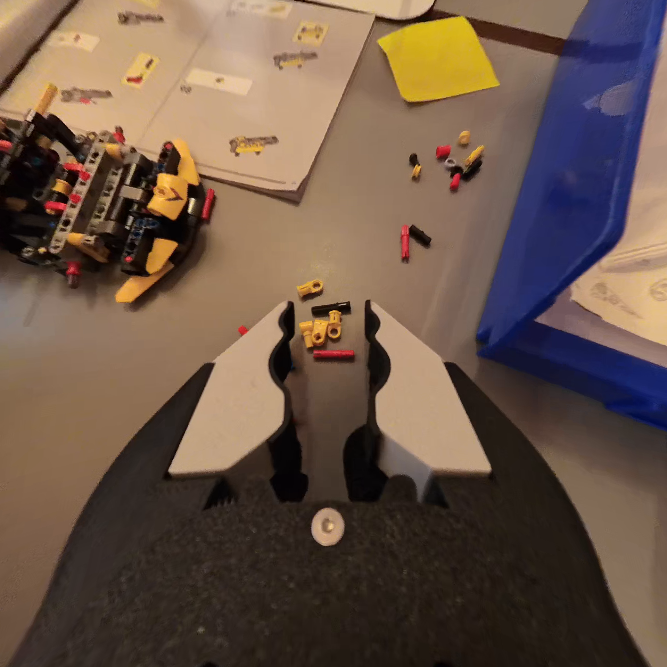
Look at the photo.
Input: Give me the depth of the model at pixel 104,205. Answer in inches. Digits only.
Output: 6.9
Input: Let me know the depth of the blue bin at pixel 577,180. Answer in inches. Digits only.
Output: 3.9
Input: Which sits further from the lens, the open instruction booklet at pixel 234,90 or the red axle at pixel 334,354?
Output: open instruction booklet
